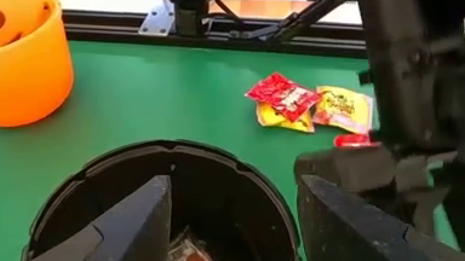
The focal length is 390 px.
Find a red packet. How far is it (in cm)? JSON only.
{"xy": [280, 92], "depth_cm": 51.0}
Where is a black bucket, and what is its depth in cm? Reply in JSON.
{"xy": [228, 204], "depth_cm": 31.8}
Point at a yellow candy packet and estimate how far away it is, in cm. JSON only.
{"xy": [344, 108], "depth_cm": 50.4}
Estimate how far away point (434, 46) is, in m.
0.211
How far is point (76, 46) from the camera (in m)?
0.657
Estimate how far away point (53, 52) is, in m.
0.483
